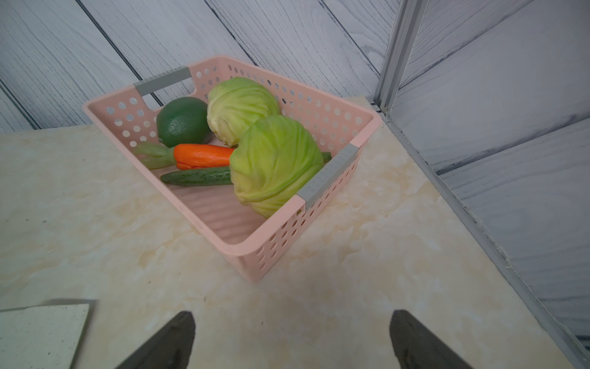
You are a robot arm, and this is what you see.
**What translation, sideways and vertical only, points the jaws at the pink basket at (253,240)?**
2.6 centimeters to the left and 0.4 centimeters up in the gripper's frame.

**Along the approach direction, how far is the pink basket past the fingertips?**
Estimated 4.1 centimeters.

